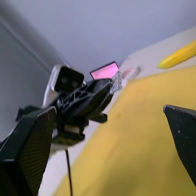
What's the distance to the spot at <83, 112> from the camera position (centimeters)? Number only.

15.3

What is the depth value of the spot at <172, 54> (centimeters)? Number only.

50.2

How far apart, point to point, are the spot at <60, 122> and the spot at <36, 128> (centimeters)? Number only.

10.0

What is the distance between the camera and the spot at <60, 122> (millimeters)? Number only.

170

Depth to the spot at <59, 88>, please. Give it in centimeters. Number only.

22.2

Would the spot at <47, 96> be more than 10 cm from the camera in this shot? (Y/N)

Y.

